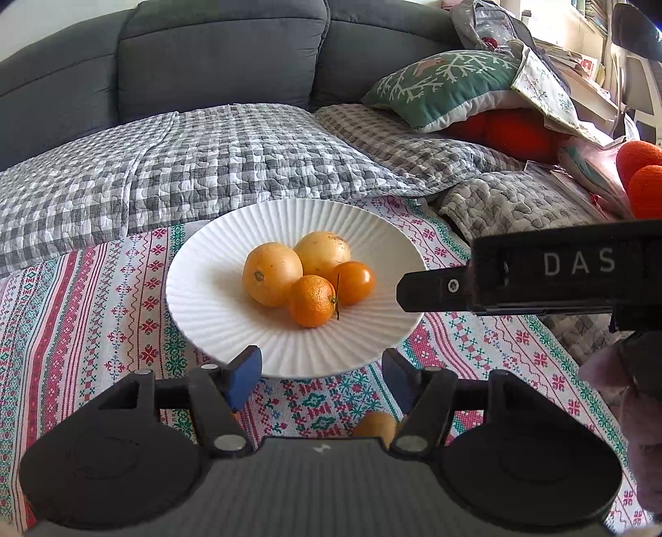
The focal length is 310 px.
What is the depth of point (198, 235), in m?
0.272
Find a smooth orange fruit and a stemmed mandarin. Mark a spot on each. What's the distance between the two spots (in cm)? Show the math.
Smooth orange fruit: at (354, 282), depth ≈ 23.5 cm
Stemmed mandarin: at (311, 302), depth ≈ 21.8 cm
Offset in the image plane ≈ 3.5 cm
Depth offset = 23.5 - 21.8 = 1.7 cm
Straight-line distance = √(offset in the image plane² + depth offset²) = √(3.5² + 1.7²) = 3.9 cm
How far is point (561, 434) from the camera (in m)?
0.050
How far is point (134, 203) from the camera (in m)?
0.319
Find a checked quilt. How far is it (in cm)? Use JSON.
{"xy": [207, 165], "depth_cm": 35.6}
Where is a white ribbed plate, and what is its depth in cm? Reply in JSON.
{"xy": [207, 298], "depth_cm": 23.3}
